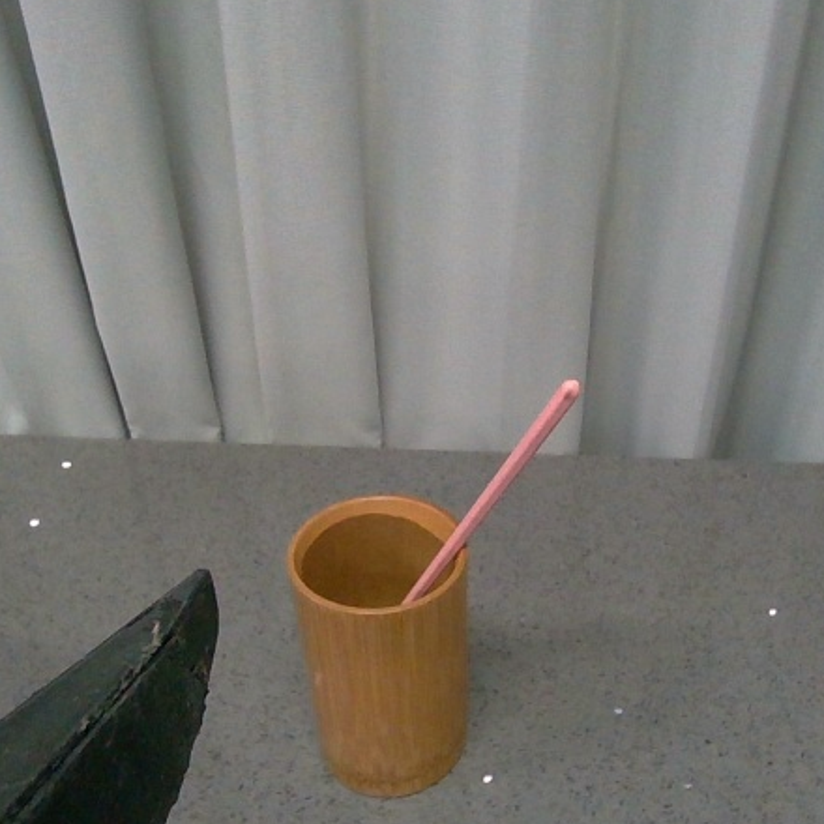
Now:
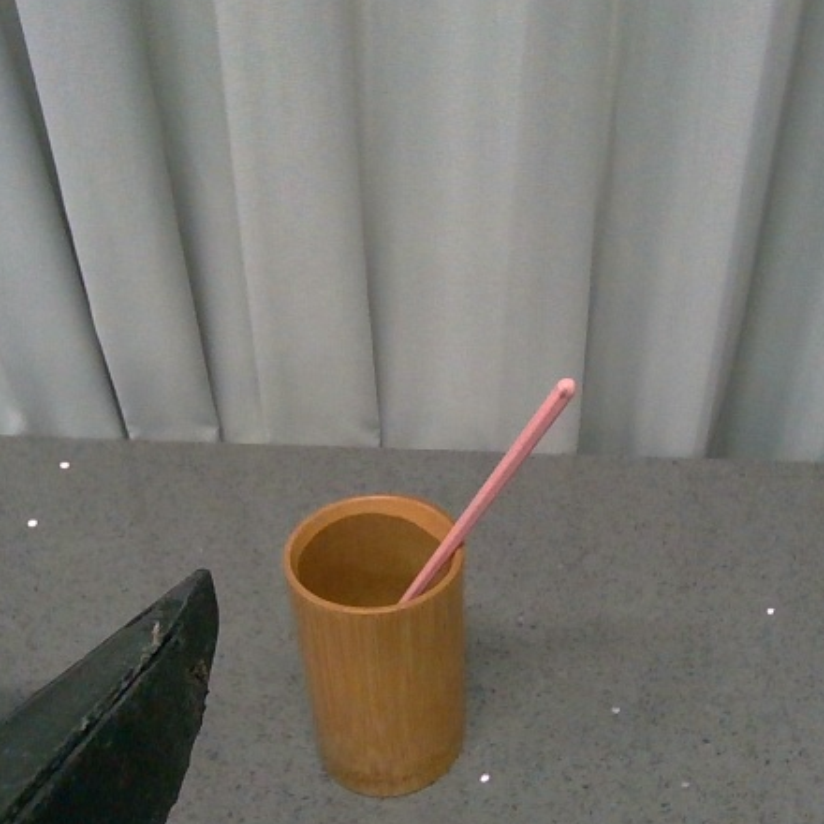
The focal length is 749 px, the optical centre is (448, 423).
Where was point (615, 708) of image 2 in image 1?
[617, 709]
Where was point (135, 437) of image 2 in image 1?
[137, 436]
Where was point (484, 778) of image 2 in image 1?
[486, 778]
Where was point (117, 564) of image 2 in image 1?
[118, 564]
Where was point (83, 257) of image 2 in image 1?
[85, 256]
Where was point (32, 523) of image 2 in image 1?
[34, 522]
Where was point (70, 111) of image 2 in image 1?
[73, 110]
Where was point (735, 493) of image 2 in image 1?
[737, 494]
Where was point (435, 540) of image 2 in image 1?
[438, 540]
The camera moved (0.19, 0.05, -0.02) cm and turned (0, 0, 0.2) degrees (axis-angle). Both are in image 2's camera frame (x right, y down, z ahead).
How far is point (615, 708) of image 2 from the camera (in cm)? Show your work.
Match in image 1: (617, 709)
Lens distortion: small
With the camera's turn undone = (617, 709) rotated by (0, 0, -0.2) degrees = (618, 708)
Disparity in x = 618 - 615 = 3 px, too small to triangulate
Depth ≈ 41.4 cm
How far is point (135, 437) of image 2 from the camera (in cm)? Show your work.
Match in image 1: (137, 436)
Lens distortion: small
With the camera's turn undone = (137, 436) rotated by (0, 0, -0.2) degrees = (137, 437)
Disparity in x = 137 - 135 = 2 px, too small to triangulate
Depth ≈ 64.7 cm
